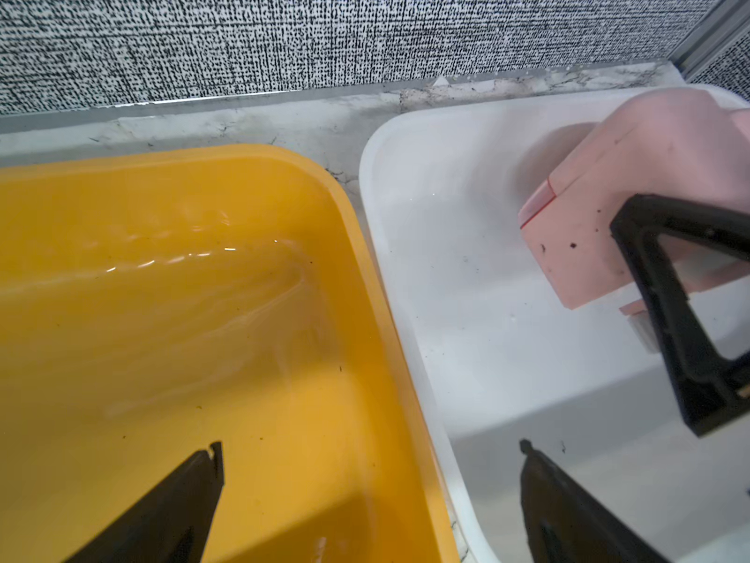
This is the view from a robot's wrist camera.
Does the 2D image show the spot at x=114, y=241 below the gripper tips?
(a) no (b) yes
a

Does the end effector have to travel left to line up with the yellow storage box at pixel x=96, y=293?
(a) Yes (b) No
a

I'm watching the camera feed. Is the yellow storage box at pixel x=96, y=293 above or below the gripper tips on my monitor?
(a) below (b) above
b

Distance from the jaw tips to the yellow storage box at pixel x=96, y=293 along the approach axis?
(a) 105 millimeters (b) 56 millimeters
a

